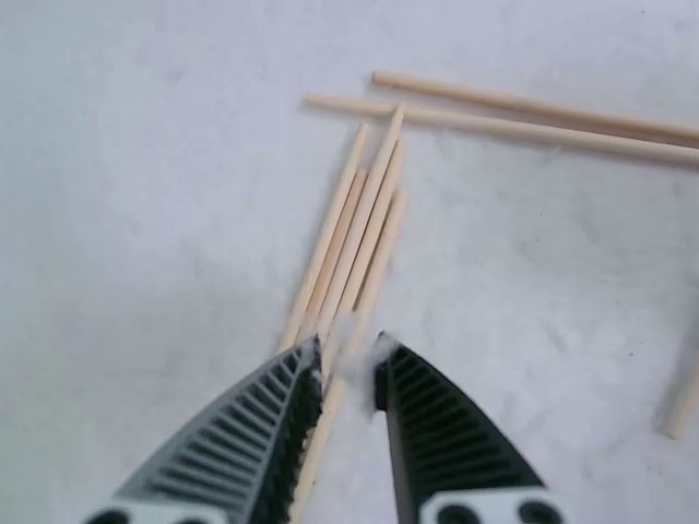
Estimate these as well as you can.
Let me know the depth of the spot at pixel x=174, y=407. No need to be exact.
It's 20 cm away.

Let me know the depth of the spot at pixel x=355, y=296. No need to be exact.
It's 20 cm away.

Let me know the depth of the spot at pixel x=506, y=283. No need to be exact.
It's 19 cm away.

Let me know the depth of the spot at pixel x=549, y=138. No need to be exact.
It's 20 cm away.

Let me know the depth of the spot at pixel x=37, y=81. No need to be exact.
It's 22 cm away.

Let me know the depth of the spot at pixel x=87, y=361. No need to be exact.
It's 20 cm away.

